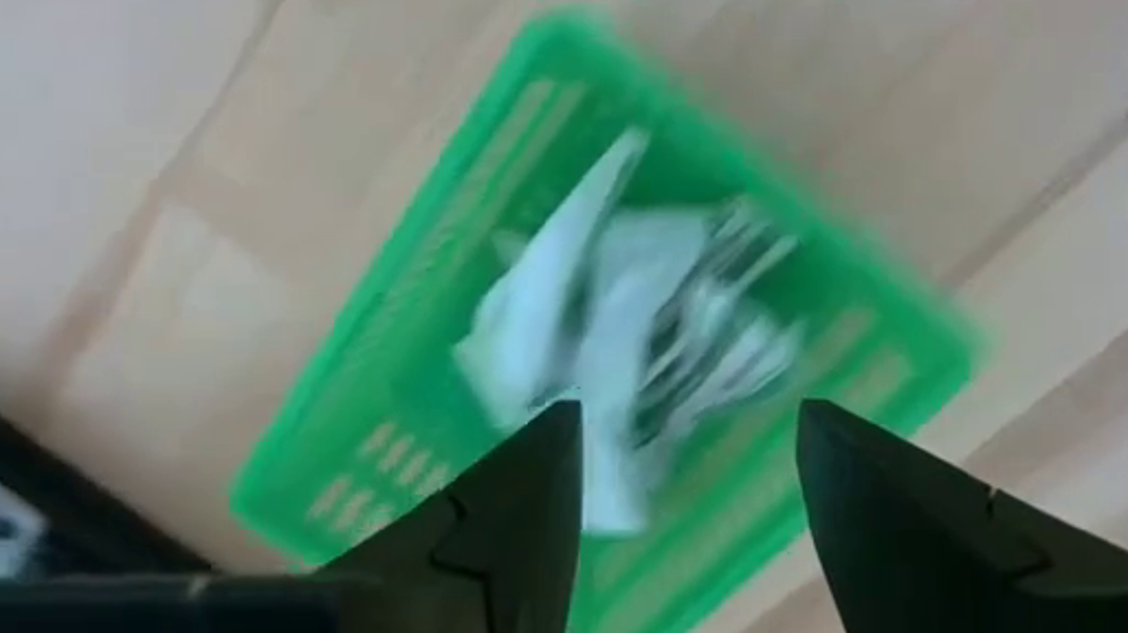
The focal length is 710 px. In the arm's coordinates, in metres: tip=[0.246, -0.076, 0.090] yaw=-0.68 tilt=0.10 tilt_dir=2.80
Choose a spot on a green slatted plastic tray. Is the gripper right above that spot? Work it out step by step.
Green slatted plastic tray: pixel (379, 431)
Spot straight below the gripper: (691, 258)
Error right in the picture ≈ -0.094 m
Error up in the picture ≈ -0.060 m
Picture right, in the arm's axes = (cos(yaw), sin(yaw)) = (cos(-0.68), sin(-0.68)) = (0.778, -0.629)
Picture up, in the arm's axes = (-sin(yaw), cos(yaw)) = (0.629, 0.778)
Move = error right × picture right + error up × picture up = -0.094 × (0.778, -0.629) + (-0.060) × (0.629, 0.778) = (-0.111, 0.012) m
New position = tip + move = (0.246, -0.076) + (-0.111, 0.012) = (0.135, -0.064) m
Length of the move = √((-0.111)² + 0.012²) = 0.112 m
Lined up (within 0.02 m)? 0.112 ≥ 0.02, so no
